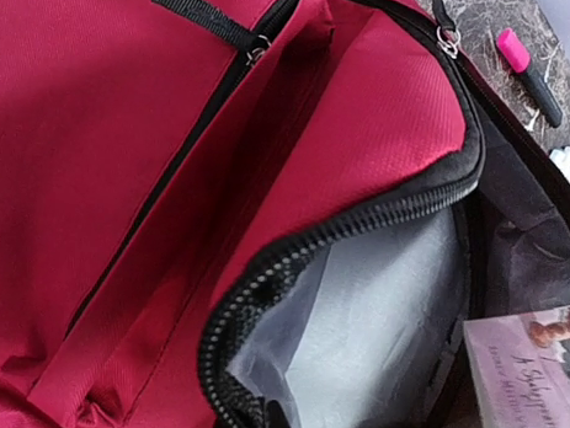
straight-line distance the pink highlighter at pixel x=523, y=70 to the spot at x=53, y=86:
36.2 centimetres
proximity winner the pink highlighter at pixel x=523, y=70 vs the spot at x=344, y=320:
the spot at x=344, y=320
distant one of the spot at x=286, y=101, the spot at x=145, y=384:
the spot at x=286, y=101
z offset the spot at x=307, y=97 from the spot at x=53, y=86:
5.4 centimetres
3D dist the spot at x=433, y=137 to the spot at x=344, y=320:
12.6 centimetres
